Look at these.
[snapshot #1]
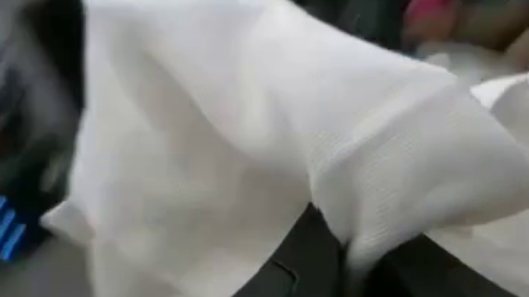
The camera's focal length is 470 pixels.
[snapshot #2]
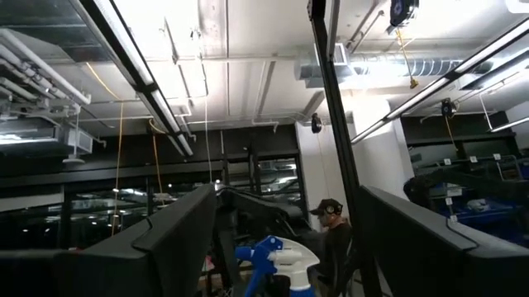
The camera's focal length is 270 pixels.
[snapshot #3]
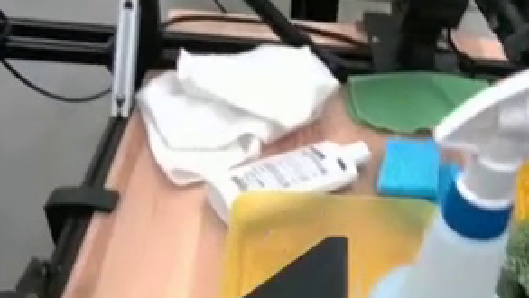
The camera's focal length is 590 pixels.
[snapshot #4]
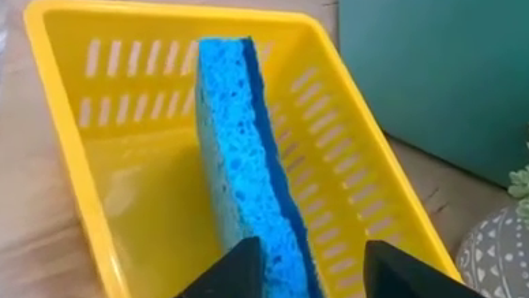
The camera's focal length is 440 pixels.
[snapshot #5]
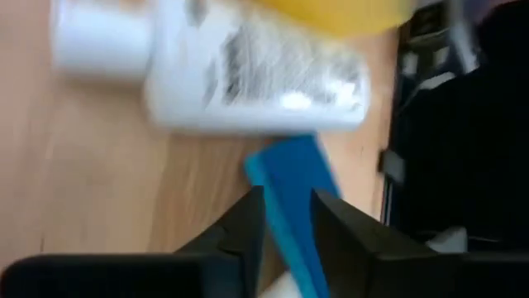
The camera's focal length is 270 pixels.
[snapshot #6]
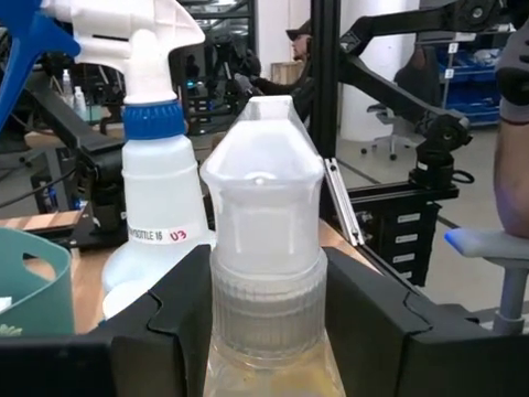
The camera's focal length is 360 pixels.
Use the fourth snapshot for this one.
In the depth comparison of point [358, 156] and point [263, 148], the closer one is point [263, 148].
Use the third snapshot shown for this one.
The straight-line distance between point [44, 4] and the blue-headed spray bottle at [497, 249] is two hundred eighty-nine centimetres.
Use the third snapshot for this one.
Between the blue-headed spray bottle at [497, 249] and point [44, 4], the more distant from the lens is point [44, 4].
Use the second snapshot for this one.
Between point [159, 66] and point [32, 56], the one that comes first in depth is point [32, 56].
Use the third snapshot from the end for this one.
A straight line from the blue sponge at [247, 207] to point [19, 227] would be nine centimetres long.
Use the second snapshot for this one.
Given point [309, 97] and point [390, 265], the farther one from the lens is point [309, 97].
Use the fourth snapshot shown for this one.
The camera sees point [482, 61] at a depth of twenty centimetres.
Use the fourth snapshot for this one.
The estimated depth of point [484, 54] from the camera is twenty centimetres.
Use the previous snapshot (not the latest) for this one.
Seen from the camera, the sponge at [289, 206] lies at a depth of fifteen centimetres.
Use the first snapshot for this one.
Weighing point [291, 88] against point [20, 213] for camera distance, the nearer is point [291, 88].
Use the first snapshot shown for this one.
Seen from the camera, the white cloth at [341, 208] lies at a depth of nine centimetres.
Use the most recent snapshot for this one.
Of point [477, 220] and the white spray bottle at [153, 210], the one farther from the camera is point [477, 220].
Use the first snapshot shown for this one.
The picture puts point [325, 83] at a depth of ten centimetres.
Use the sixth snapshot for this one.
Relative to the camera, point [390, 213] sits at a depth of sixty-nine centimetres.
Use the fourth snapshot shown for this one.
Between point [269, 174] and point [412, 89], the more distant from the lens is point [412, 89].
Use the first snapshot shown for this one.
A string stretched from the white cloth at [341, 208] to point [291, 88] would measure three centimetres.
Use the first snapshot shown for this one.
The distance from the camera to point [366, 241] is eight centimetres.
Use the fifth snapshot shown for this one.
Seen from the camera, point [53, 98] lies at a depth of ten centimetres.
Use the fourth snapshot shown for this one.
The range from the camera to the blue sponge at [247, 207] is eleven centimetres.
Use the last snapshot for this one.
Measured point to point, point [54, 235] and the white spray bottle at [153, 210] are fifty-one centimetres apart.
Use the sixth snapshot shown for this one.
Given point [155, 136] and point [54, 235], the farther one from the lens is point [54, 235].
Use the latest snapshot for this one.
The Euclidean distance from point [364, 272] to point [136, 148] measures fourteen centimetres.
